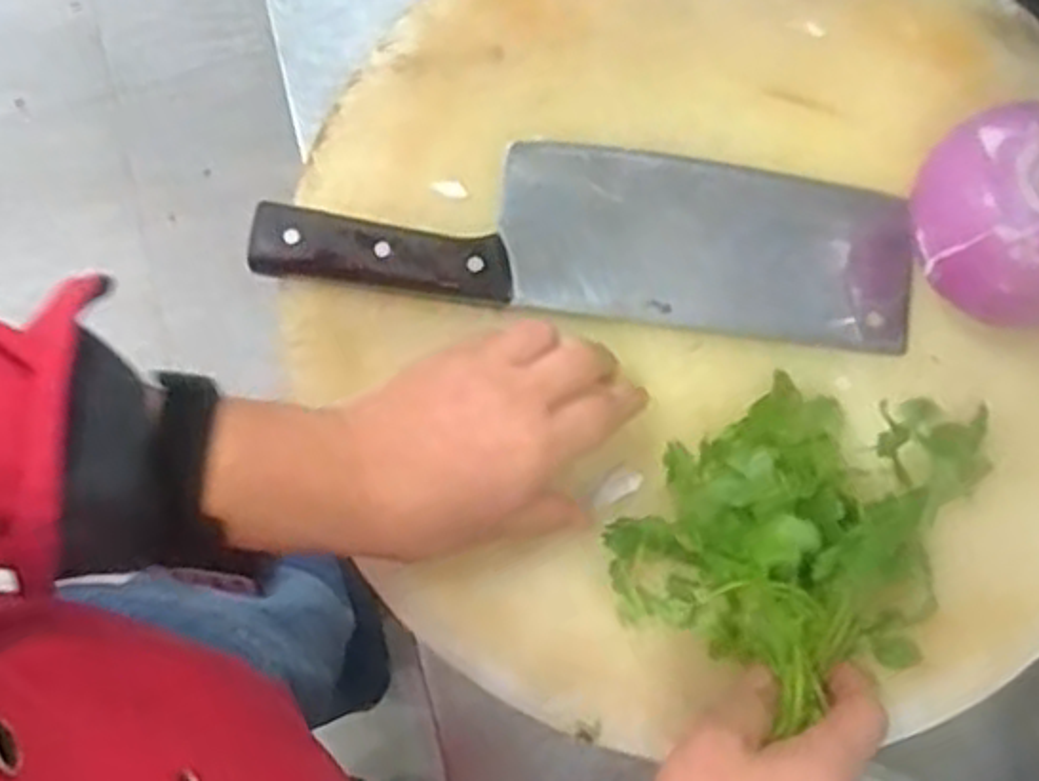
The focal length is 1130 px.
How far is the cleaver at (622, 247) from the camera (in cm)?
53.0
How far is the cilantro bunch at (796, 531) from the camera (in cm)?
48.0
